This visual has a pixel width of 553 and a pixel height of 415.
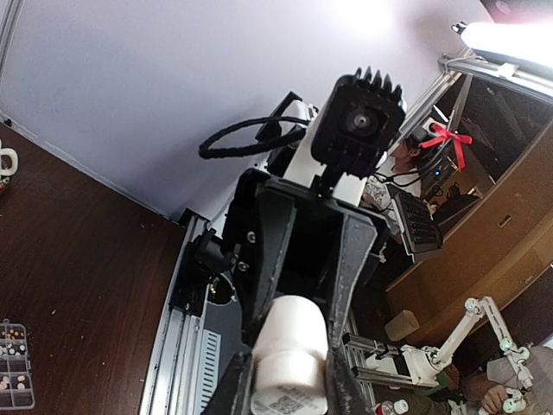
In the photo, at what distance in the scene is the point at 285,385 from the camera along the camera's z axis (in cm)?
7.5

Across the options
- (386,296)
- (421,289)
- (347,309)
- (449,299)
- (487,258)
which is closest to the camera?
(347,309)

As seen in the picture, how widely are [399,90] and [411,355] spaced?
3.188 feet

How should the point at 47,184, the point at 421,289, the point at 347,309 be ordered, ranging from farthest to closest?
the point at 421,289 > the point at 47,184 > the point at 347,309

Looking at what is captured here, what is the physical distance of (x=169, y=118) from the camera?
2.066 feet

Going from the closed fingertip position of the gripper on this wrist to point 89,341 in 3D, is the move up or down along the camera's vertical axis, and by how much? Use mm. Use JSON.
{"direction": "down", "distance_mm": 150}

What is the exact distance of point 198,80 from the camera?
58.6 cm

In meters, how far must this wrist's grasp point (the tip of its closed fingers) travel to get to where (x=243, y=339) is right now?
0.025

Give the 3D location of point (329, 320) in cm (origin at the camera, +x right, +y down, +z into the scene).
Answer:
(1.9, 4.3, 11.4)

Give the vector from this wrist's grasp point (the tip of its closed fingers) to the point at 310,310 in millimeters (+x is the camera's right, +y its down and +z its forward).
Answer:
(9, -16, 16)

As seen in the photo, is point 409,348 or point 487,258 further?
point 487,258

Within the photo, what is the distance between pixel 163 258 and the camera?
23.82 inches

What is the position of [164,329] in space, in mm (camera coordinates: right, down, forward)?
(-223, 211, 483)

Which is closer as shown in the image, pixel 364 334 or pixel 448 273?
pixel 364 334

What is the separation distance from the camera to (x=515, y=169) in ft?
7.198

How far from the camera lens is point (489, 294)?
2.079 m

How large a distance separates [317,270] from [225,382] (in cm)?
11.9

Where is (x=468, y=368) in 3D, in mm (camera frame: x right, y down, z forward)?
(2176, 1800, 2641)

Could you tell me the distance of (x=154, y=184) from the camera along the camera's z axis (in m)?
0.722

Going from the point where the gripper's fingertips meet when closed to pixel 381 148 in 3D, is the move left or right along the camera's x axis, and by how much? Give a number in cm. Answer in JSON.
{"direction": "right", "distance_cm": 4.6}

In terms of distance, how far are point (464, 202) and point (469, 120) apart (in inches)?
56.01

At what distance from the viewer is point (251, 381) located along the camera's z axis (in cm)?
8.0

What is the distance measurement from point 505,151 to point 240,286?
170.54 inches

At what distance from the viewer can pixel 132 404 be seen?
0.342 metres

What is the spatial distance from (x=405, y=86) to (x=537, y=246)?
7.426 feet

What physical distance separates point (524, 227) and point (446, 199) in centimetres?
149.7
